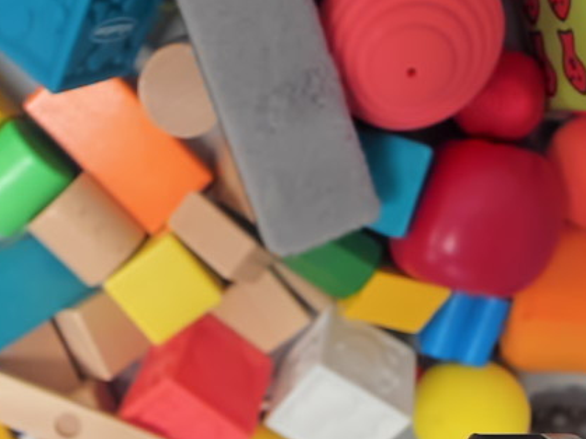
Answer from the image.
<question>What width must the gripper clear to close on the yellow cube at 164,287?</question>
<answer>I'd say 4.6 centimetres.</answer>
